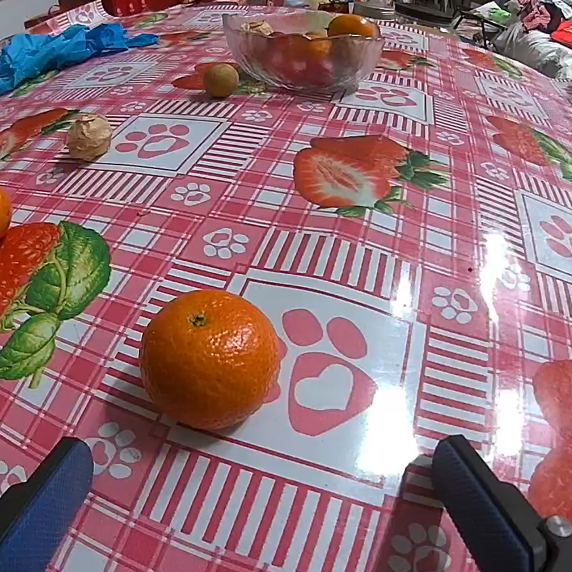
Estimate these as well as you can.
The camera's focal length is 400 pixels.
<question>Is the measured width of the orange at 210,348 below 0.083 meters?</question>
<answer>yes</answer>
<question>Down or up: in the picture, where is the brown round fruit at 221,76 compared with the orange at 210,348?</question>
<answer>up</answer>
<question>From where the camera sits, is the brown round fruit at 221,76 closer or farther than the orange at 210,348?</question>
<answer>farther</answer>
